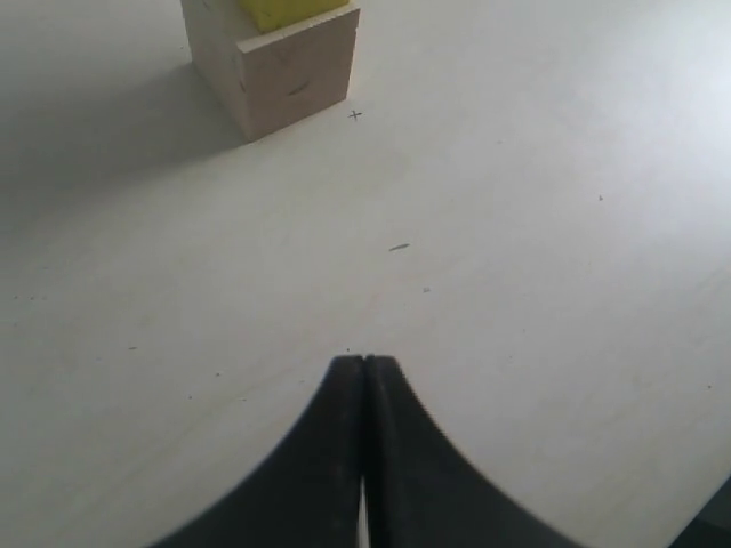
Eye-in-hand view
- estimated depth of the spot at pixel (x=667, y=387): 33.2cm
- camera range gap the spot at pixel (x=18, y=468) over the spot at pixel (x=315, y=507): 20.8cm
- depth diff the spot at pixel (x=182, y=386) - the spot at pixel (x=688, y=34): -17.3cm
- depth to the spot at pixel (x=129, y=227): 33.6cm
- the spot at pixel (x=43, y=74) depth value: 37.6cm
